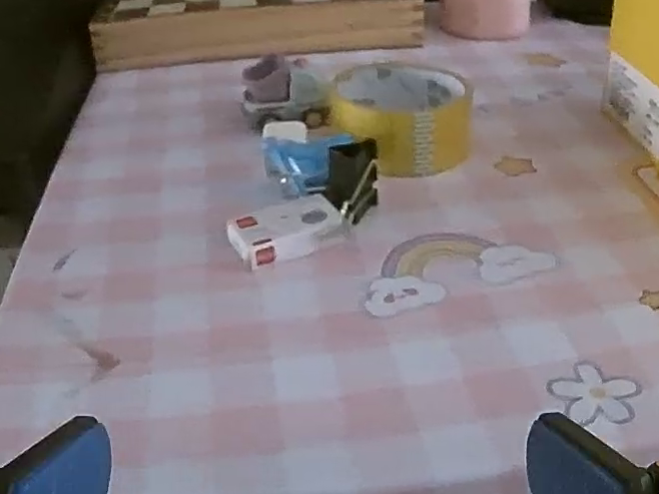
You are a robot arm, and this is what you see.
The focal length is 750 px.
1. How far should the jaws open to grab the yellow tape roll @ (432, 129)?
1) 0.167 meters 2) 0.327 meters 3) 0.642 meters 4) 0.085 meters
4)
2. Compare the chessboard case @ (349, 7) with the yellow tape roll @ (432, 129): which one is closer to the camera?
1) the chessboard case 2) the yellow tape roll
2)
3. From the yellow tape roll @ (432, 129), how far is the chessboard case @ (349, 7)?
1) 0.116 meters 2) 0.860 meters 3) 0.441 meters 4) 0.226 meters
4)
